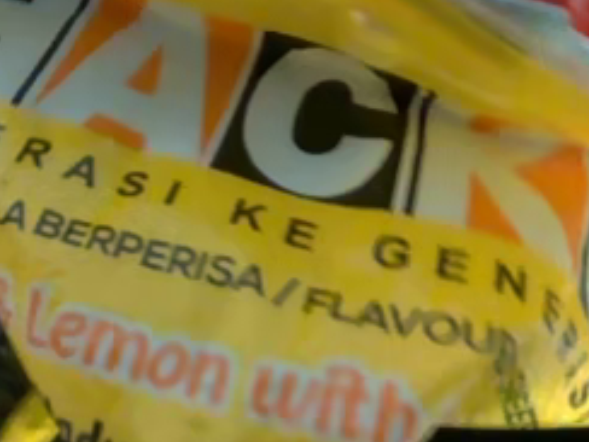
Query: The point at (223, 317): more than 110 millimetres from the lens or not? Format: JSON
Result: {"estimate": false}
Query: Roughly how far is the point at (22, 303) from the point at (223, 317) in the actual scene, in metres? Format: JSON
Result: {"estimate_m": 0.018}
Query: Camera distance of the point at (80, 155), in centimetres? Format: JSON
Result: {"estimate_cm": 7.1}
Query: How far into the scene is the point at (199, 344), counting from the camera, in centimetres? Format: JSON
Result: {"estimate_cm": 6.7}
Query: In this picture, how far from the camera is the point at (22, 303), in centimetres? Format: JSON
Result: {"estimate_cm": 6.7}
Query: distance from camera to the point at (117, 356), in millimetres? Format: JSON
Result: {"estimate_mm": 66}
